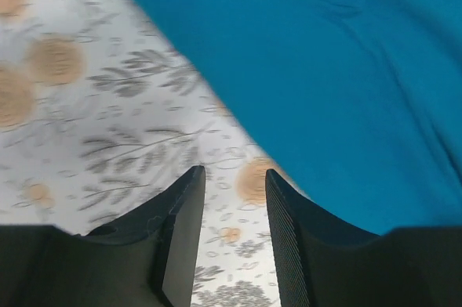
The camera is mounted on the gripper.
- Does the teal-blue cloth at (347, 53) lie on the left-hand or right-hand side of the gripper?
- Right!
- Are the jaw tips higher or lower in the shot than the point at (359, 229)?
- In the shot, the jaw tips appear higher than the point at (359, 229).
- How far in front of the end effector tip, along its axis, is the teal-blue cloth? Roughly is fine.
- Looks like 0.10 m.
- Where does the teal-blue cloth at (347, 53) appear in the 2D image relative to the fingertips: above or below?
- In the 2D image, the teal-blue cloth at (347, 53) is above the fingertips.
